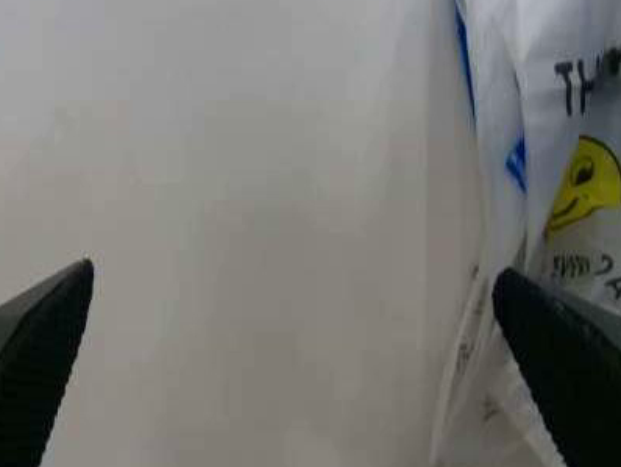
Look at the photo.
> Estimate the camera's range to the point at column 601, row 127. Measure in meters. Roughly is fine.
Around 0.47 m.
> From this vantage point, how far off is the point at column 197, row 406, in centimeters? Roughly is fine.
Estimated at 46 cm.
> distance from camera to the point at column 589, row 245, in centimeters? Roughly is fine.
Estimated at 48 cm.
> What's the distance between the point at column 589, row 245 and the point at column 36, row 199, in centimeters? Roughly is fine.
Just about 48 cm.
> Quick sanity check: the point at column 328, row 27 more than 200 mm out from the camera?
yes
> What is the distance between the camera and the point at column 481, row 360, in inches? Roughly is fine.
Somewhere near 16 in.
